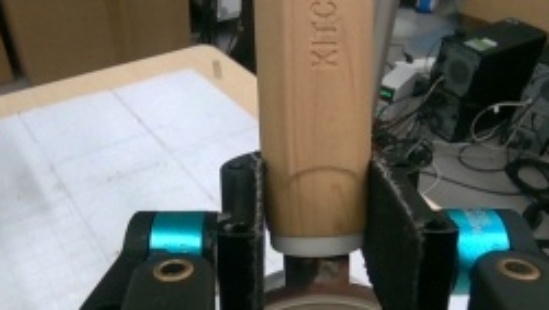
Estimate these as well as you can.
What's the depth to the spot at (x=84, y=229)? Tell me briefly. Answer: Looks like 0.47 meters.
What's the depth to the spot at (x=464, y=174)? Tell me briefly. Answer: Looks like 1.64 meters.
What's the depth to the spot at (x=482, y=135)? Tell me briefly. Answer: Looks like 1.79 meters.
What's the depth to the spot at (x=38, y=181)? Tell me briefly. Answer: Looks like 0.53 meters.
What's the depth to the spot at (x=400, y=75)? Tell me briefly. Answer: Looks like 1.95 meters.
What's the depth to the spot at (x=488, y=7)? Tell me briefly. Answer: Looks like 2.58 meters.
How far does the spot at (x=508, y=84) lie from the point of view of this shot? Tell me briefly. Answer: Looks like 1.71 meters.
